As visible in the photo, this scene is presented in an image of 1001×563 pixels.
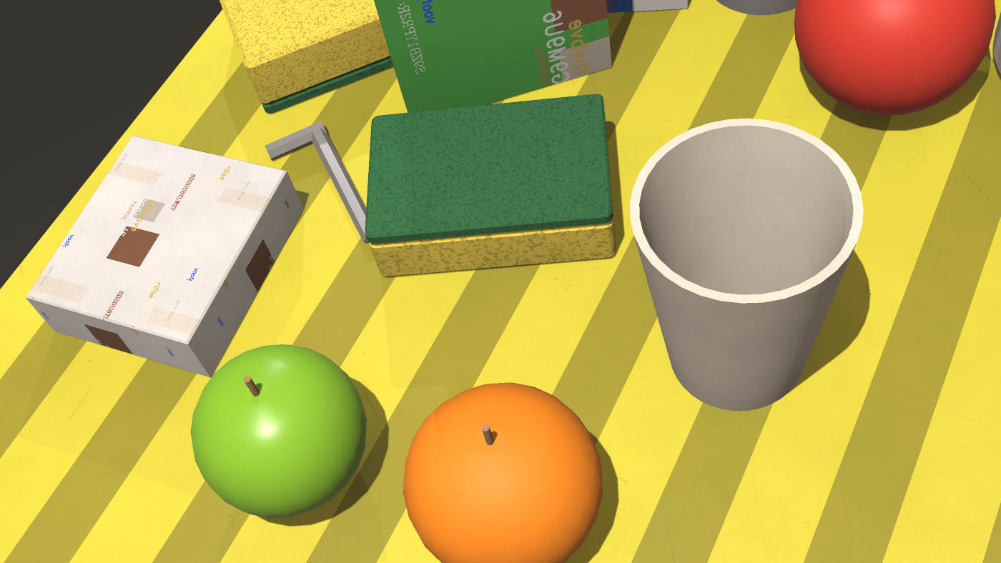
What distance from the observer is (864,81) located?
47.4 cm

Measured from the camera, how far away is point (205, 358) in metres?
0.477

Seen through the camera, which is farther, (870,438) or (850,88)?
(850,88)

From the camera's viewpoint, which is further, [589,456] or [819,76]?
[819,76]

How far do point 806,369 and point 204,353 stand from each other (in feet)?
0.755

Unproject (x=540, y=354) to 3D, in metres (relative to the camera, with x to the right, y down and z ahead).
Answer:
(0.016, 0.028, 0.471)

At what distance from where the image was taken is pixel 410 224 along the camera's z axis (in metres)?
0.476

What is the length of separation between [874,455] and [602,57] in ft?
0.698

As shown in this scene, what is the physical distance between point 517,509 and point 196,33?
1.351 meters

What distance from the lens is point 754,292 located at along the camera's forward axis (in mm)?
465

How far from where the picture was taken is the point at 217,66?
0.581 metres

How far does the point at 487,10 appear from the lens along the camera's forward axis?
0.499m

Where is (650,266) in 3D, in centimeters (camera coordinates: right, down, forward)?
(4.7, -0.5, 38.2)

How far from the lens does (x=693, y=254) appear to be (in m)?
0.445

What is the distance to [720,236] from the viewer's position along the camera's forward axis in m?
0.443

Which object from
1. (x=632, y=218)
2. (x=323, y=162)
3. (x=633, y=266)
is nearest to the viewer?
(x=632, y=218)

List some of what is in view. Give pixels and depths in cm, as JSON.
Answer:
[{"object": "box", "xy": [169, 253], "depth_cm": 48.7}, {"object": "cup", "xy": [743, 241], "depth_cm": 44.5}]

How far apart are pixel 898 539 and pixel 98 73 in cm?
139.5
